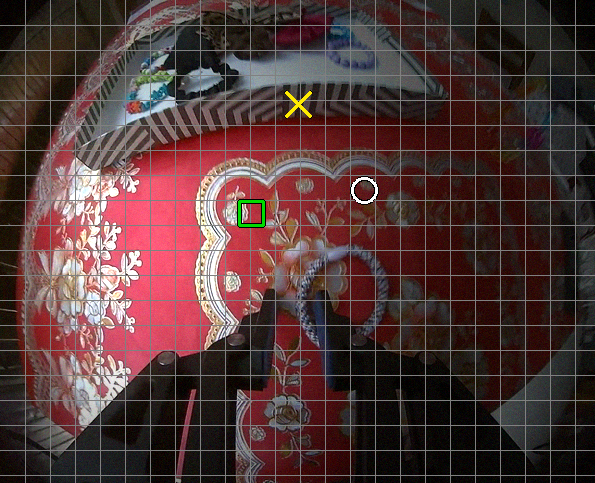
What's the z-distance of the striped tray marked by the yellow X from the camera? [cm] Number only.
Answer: 14.3
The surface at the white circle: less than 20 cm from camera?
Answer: Yep
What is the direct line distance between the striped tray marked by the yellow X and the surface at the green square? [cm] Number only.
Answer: 8.6
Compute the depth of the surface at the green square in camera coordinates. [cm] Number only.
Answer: 14.3
